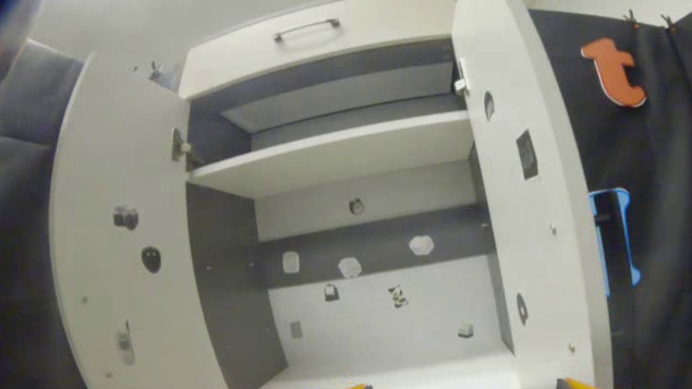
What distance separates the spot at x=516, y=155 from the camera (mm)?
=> 273
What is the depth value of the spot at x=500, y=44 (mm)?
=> 257
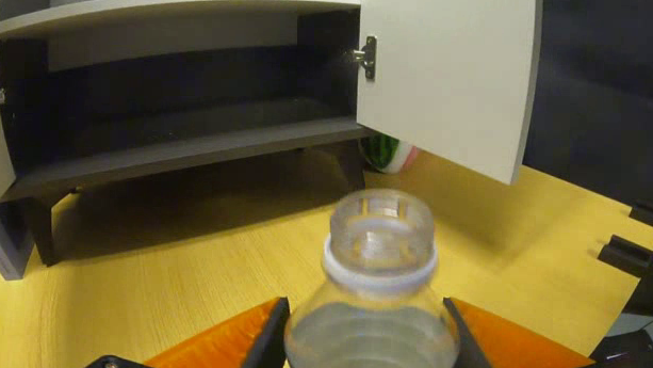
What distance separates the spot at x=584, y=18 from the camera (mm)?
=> 696
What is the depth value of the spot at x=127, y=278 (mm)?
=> 325
